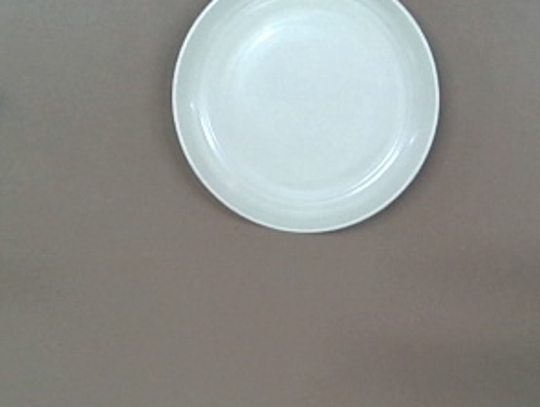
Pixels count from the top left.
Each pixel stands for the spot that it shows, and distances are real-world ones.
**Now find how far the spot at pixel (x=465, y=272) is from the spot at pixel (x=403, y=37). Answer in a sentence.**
The estimated distance from the spot at pixel (x=465, y=272) to the spot at pixel (x=403, y=37) is 7.7 inches.

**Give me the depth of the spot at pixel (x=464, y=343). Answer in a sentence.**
From the look of it, the spot at pixel (x=464, y=343) is 23.0 inches from the camera.

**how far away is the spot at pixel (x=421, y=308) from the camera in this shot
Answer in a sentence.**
Measured from the camera, the spot at pixel (x=421, y=308) is 22.8 inches away.

